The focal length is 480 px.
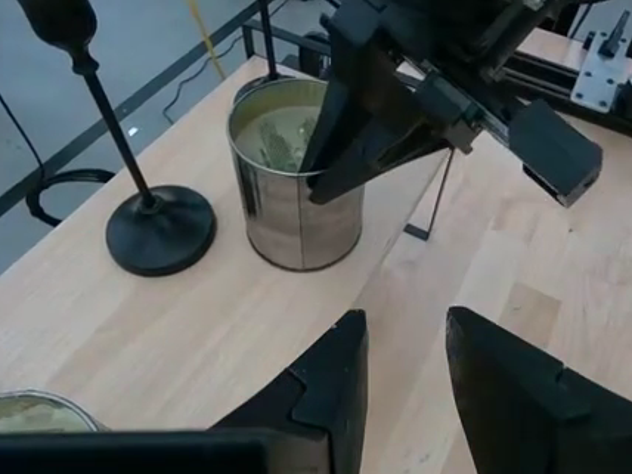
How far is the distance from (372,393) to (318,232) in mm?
200

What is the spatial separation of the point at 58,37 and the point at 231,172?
163 mm

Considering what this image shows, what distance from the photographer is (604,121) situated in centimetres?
60.3

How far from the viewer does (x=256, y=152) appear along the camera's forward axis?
26.2cm

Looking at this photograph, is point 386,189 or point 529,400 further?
point 386,189

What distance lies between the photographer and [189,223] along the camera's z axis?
0.313 m

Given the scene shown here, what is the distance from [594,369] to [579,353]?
0.018m

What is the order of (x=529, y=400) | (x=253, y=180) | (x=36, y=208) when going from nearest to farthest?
(x=529, y=400) → (x=253, y=180) → (x=36, y=208)

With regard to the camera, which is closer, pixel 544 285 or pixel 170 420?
pixel 170 420

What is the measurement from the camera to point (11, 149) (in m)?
1.736

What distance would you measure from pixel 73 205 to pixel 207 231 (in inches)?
54.65

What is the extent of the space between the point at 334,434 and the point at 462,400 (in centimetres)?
4.0

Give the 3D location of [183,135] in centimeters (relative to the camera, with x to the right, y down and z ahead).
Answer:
(-10.1, -7.9, 38.0)

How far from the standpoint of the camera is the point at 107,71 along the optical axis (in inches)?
79.37

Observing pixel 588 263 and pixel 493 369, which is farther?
pixel 588 263

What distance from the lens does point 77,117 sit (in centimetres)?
183.5

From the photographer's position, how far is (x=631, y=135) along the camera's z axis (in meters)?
0.593

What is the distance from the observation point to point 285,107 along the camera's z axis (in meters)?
0.266

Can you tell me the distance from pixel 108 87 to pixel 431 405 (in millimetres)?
1945

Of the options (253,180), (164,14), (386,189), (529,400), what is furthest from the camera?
(164,14)

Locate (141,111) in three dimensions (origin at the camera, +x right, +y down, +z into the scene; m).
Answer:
(-0.660, -0.477, 1.880)

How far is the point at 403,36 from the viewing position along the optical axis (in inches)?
7.56

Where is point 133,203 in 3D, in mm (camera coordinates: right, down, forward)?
(-117, -22, 321)
